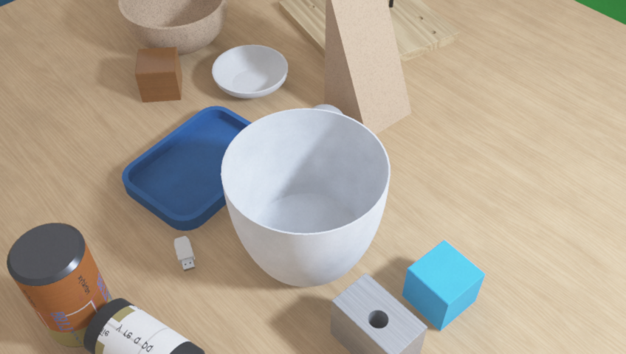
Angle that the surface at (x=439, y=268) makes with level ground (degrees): 0
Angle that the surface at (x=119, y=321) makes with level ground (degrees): 2
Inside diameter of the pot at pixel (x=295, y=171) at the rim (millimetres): 160
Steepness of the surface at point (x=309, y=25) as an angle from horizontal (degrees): 0
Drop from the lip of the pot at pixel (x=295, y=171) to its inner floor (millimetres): 116
